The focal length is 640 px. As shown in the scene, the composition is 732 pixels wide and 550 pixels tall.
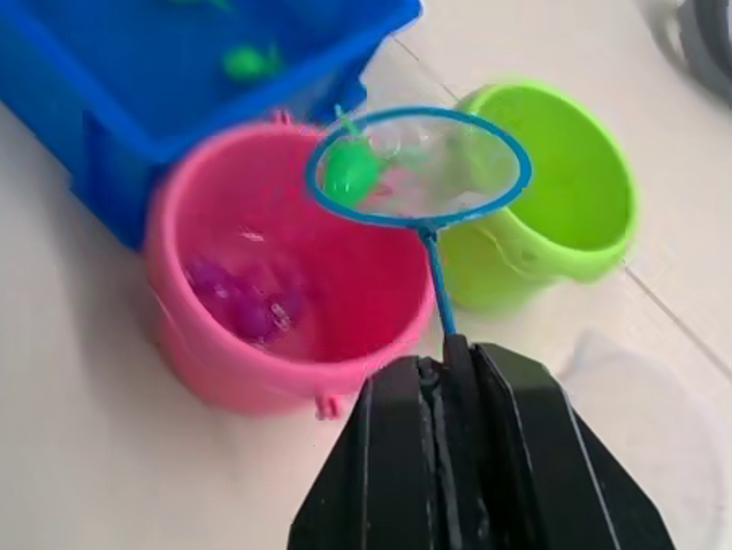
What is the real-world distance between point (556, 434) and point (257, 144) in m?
0.225

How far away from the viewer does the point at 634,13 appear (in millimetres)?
593

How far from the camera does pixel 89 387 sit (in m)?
0.279

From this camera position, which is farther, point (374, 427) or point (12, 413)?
point (12, 413)

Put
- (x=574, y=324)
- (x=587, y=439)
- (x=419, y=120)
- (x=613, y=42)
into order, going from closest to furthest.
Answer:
(x=587, y=439) < (x=419, y=120) < (x=574, y=324) < (x=613, y=42)

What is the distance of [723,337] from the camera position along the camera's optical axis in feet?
1.491

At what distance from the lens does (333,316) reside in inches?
12.21

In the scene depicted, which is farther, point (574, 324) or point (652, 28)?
point (652, 28)

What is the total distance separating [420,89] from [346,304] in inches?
7.52

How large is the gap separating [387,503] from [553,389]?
0.080 feet

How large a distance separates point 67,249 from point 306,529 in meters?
0.273

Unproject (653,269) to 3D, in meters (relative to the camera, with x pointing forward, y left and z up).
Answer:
(0.453, -0.213, 0.004)

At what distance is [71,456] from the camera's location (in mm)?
265

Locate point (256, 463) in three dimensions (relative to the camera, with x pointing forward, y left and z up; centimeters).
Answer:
(28.7, 5.0, -8.5)

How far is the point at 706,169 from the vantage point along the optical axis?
0.538 m

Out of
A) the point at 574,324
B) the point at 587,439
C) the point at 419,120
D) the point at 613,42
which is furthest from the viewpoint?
the point at 613,42

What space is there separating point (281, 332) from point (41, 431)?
108 millimetres

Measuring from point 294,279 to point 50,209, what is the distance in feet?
0.380

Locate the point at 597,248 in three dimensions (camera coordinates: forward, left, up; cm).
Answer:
(33.7, -12.6, 1.5)

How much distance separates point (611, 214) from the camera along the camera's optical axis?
0.348 meters

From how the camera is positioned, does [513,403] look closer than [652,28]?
Yes

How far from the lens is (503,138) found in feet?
0.701

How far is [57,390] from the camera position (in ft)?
0.899
